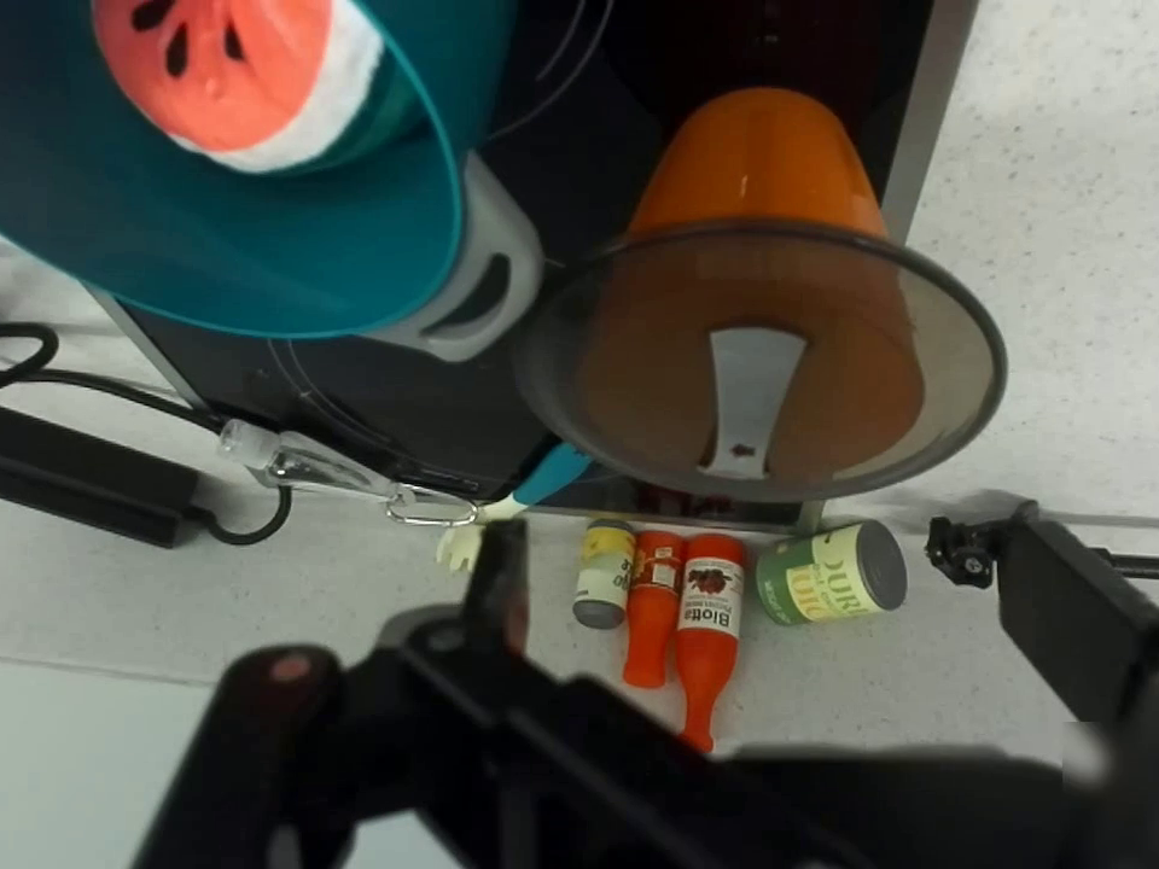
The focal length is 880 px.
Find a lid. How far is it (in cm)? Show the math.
Location: (762, 357)
Endpoints: (516, 360), (1005, 360)
Apparent span = 1005 - 516 = 489 px
Real span ≈ 10.7 cm
Depth = focal length * real span / apparent span = 880 * 10.7 / 489 = 19.3 cm
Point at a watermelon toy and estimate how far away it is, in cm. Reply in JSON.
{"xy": [268, 82], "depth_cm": 18.1}
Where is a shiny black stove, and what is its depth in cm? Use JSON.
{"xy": [440, 430], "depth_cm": 42.2}
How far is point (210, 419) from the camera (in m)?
0.43
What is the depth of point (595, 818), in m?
0.08
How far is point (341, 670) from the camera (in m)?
0.11
